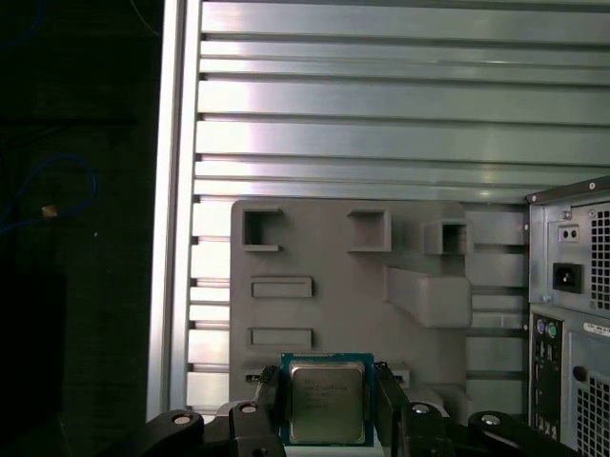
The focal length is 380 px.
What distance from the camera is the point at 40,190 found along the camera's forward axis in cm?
122.0

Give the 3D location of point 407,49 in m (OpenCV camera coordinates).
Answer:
(0.100, -0.179, 0.365)

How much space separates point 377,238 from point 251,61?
0.211m

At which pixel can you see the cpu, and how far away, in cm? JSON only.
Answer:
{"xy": [326, 405], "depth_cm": 14.1}

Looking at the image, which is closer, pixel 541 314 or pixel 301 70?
pixel 541 314

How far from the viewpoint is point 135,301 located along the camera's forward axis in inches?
47.27

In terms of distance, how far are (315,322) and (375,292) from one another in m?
0.061

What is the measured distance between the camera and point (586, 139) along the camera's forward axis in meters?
0.361

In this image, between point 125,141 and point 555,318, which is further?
point 125,141

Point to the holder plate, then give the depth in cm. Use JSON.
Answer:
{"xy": [334, 276], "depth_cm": 34.8}

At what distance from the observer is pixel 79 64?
124.1cm

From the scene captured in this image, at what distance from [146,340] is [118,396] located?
19.8 cm

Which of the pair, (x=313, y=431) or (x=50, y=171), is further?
(x=50, y=171)

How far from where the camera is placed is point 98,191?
1222mm

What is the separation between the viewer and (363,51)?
0.365 metres

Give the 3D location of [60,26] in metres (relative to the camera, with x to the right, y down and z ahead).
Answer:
(-0.821, -0.694, 1.249)

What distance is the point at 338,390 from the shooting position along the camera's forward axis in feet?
0.463

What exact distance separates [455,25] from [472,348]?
1.030 feet

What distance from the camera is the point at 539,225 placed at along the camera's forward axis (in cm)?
34.7
